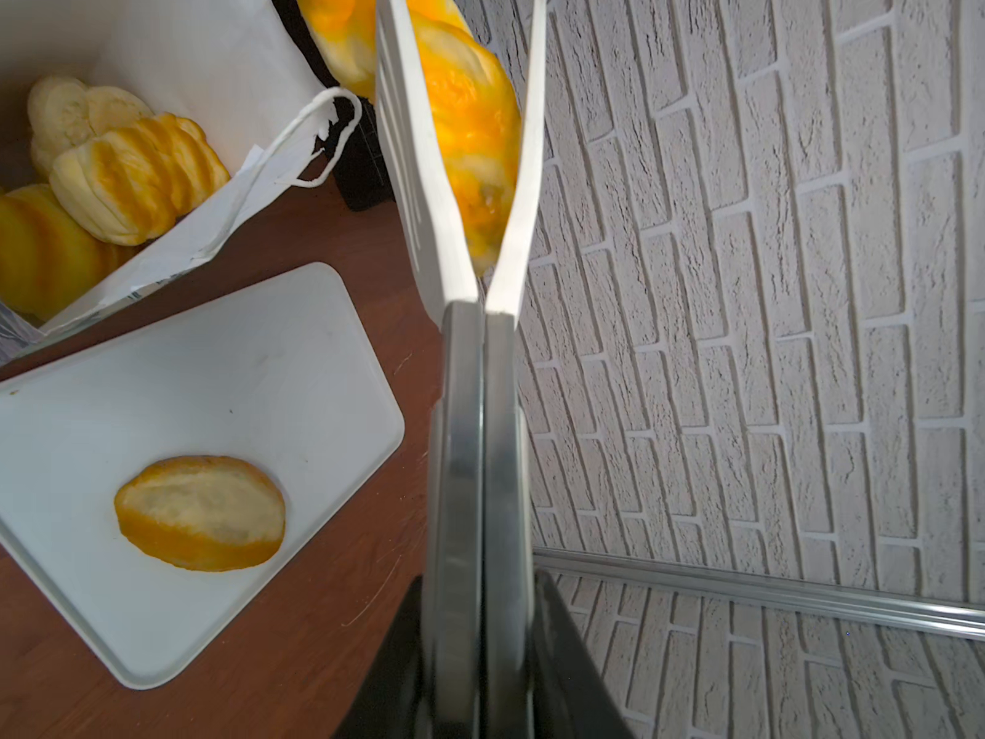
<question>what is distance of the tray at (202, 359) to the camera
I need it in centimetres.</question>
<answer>Looks like 42.3 cm.</answer>
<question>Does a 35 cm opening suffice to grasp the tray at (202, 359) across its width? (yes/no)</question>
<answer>Yes.</answer>
